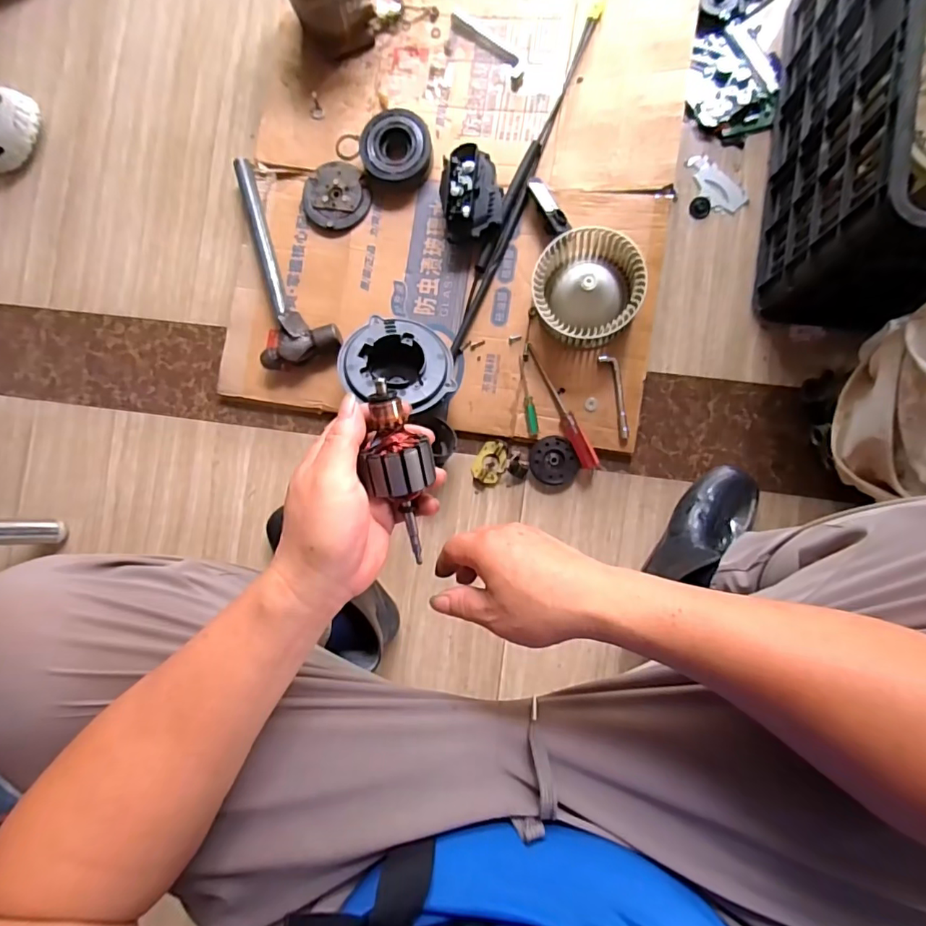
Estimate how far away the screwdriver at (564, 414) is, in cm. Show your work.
Edge pixels: (528, 343), (593, 470)
Real size across the line of sight ≈ 20.1 cm
Size in the image = √((593 - 528)² + (470 - 343)²) = 143 px
Focal length ≈ 510 px
Depth = focal length · real size / size in the image = 510 · 20.1 / 143 = 71.7 cm
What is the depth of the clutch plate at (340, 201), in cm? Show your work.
Edge pixels: (337, 160), (337, 233)
Real size across the line of sight ≈ 11.1 cm
Size in the image = 233 - 160 = 73 px
Depth = focal length · real size / size in the image = 510 · 11.1 / 73 = 77.5 cm
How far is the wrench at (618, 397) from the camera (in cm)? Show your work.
Edge pixels: (603, 354), (627, 442)
Real size across the line of sight ≈ 12.7 cm
Size in the image = √((627 - 603)² + (442 - 354)²) = 91 px
Depth = focal length · real size / size in the image = 510 · 12.7 / 91 = 71.2 cm
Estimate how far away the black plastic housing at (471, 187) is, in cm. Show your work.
Edge pixels: (461, 144), (479, 240)
Real size across the line of sight ≈ 14.0 cm
Size in the image = √((479 - 461)² + (240 - 144)²) = 98 px
Depth = focal length · real size / size in the image = 510 · 14.0 / 98 = 72.9 cm
